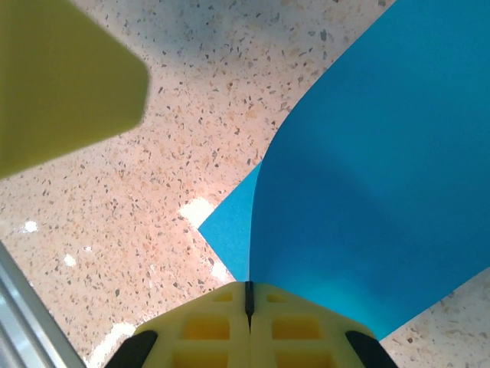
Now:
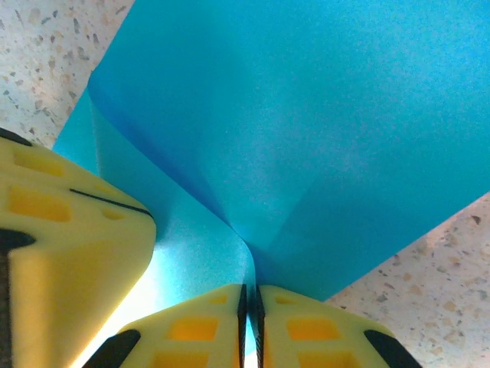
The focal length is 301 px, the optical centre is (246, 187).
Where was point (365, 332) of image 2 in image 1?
on the gripper
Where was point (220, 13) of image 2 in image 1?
[436, 40]
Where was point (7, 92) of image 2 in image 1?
[261, 99]
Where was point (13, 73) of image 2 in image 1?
[269, 87]
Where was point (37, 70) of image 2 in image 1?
[288, 84]
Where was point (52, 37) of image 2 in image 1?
[304, 63]
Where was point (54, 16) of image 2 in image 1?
[309, 51]
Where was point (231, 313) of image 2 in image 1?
on the gripper
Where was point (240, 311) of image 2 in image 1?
on the gripper
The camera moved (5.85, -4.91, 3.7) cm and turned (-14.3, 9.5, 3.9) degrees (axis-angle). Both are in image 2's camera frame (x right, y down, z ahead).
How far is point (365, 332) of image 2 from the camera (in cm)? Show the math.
Same point in image 1: it moves with the camera, so can't triangulate
Depth by eye ≈ 6.0 cm
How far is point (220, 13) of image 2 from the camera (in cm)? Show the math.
Same point in image 1: (436, 40)
Lens distortion: small
Without the rotation = (436, 40) rotated by (14.3, -9.5, -3.9) degrees = (384, -61)
Parallax in x = 384 - 220 = 164 px
Pixels from centre = 384 - 246 = 138 px
Depth = (focal length * move right - pixels from centre * move ahead) / parallax = (301 * 5.85 - 138 * 3.7) / 164 = (1760.85 - 510.6) / 164 = 1250.25 / 164 = 7.6 cm
